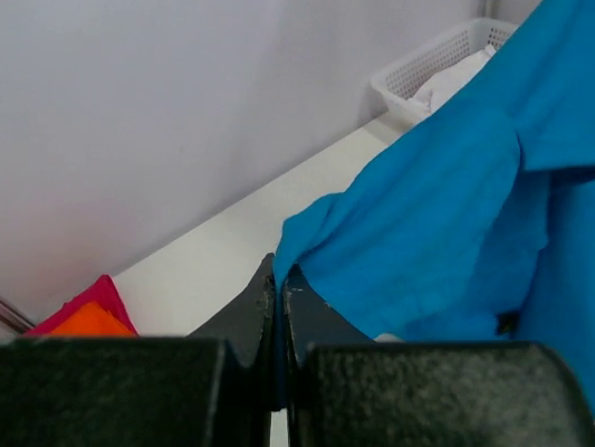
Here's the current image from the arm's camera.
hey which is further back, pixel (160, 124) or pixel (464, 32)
Pixel (464, 32).
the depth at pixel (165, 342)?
3.5 cm.
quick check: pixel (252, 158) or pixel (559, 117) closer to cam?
Pixel (559, 117).
